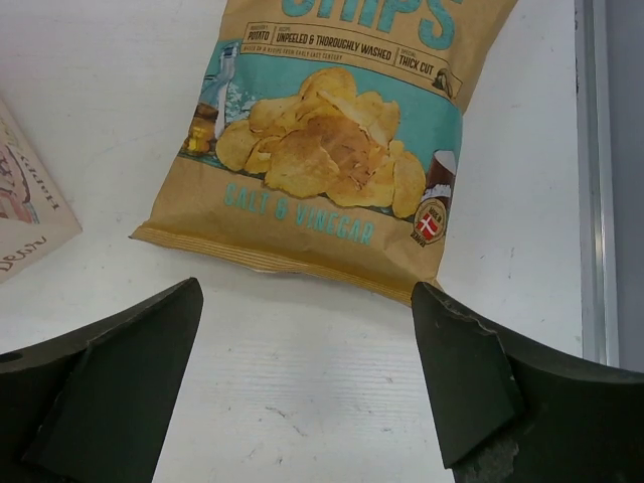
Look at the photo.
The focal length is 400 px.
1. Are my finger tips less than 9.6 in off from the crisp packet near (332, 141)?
Yes.
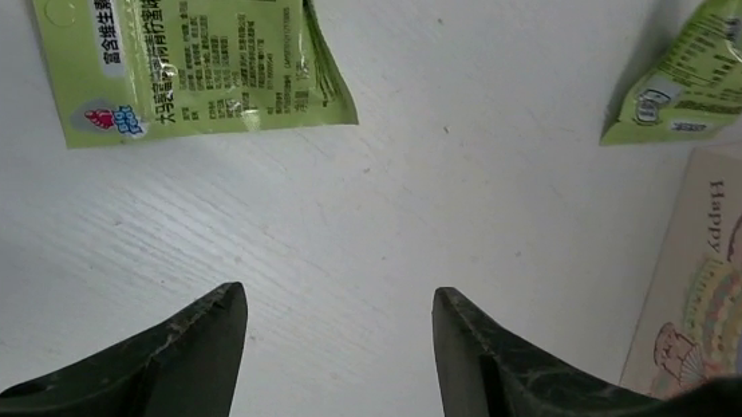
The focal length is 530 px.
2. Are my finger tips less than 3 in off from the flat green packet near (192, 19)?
No.
